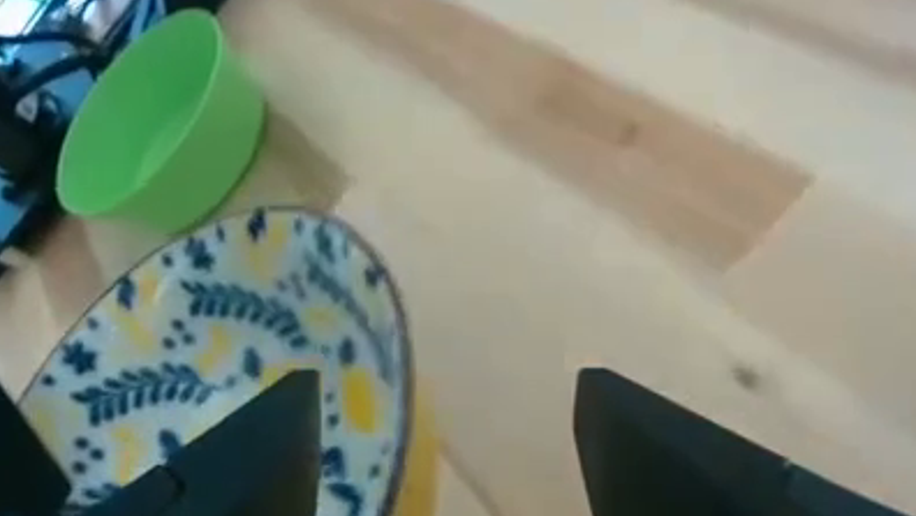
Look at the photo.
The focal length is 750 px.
The plain green bowl at <160, 116> is to the right of the end effector, true?
A: Yes
B: No
Answer: B: No
From the tips of the fingers, how far forward along the approach axis is the plain green bowl at <160, 116>?
A: 52.6 cm
B: 32.9 cm
Answer: B: 32.9 cm
